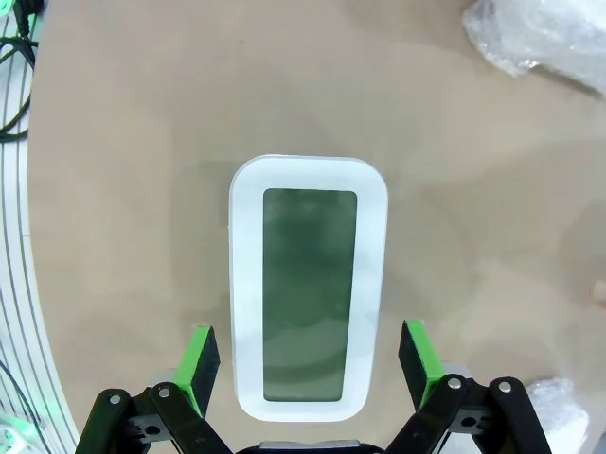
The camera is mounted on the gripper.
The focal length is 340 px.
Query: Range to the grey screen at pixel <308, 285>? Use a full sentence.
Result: The depth of the grey screen at pixel <308, 285> is 15.4 centimetres.
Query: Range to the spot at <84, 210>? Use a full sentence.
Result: The depth of the spot at <84, 210> is 18.7 centimetres.
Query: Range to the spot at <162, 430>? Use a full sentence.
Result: The depth of the spot at <162, 430> is 8.9 centimetres.
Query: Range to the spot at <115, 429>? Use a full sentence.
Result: The depth of the spot at <115, 429> is 7.6 centimetres.
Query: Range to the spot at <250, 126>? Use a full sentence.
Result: The depth of the spot at <250, 126> is 18.4 centimetres.
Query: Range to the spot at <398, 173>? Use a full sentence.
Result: The depth of the spot at <398, 173> is 19.3 centimetres.
